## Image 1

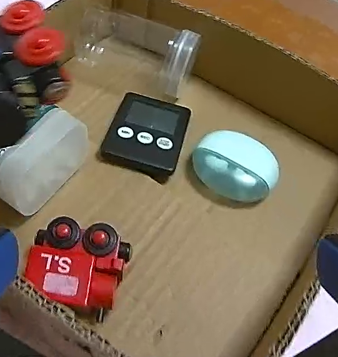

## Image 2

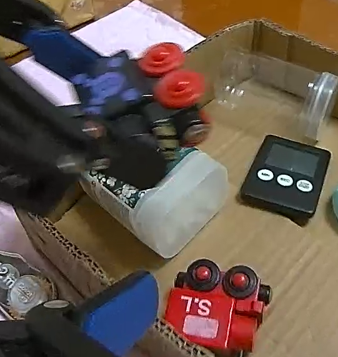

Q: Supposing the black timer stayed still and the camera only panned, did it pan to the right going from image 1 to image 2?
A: no
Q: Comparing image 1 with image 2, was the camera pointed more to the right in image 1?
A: yes
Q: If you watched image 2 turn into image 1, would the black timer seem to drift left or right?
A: left
